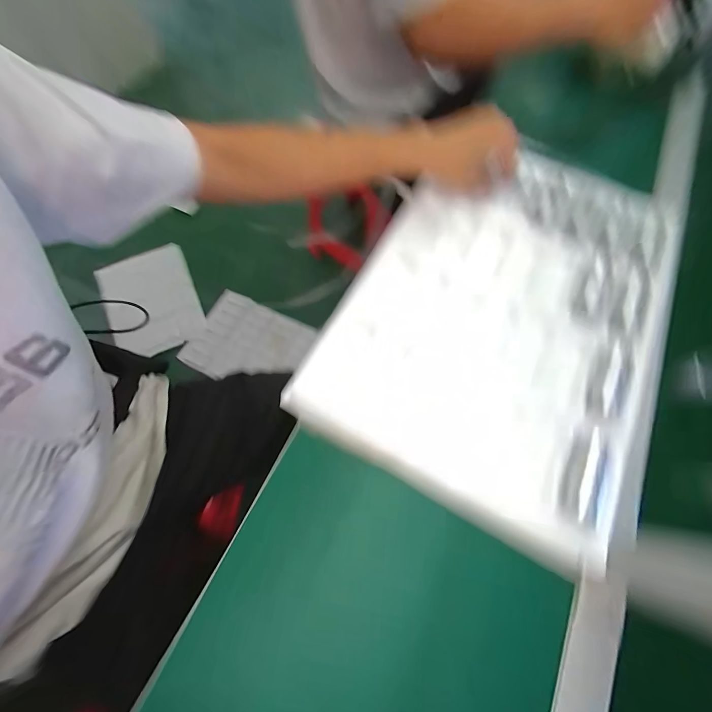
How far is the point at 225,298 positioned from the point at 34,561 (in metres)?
0.994

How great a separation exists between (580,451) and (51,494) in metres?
0.482

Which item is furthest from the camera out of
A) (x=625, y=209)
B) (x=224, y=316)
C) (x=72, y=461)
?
(x=224, y=316)

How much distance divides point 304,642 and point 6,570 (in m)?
0.312

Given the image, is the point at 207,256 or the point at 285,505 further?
the point at 207,256

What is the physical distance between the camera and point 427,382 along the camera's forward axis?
1.198 feet

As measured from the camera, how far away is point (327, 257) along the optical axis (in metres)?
1.307

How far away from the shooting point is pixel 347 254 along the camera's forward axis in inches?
40.69

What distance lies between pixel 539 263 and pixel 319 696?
55.3 cm

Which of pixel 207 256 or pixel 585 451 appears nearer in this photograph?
pixel 585 451

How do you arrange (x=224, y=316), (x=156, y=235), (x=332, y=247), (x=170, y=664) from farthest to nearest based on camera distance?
(x=156, y=235) → (x=224, y=316) → (x=332, y=247) → (x=170, y=664)

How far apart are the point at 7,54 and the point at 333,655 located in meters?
0.593

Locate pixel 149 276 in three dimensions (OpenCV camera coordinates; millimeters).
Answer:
(-749, -288, 1151)

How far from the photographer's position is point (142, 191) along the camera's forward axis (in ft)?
0.847

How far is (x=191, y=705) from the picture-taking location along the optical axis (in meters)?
0.321

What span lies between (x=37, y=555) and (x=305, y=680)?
0.301 metres

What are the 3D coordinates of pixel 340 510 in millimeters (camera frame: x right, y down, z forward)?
(-24, 242, 499)

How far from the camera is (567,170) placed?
1.442ft

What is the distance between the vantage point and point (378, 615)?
413 mm

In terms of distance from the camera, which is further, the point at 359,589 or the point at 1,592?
the point at 359,589

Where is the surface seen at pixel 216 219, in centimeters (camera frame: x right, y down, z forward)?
(-56.9, -55.5, 129.4)

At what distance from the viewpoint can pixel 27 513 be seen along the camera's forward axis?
25.1cm

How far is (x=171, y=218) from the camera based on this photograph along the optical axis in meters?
1.258
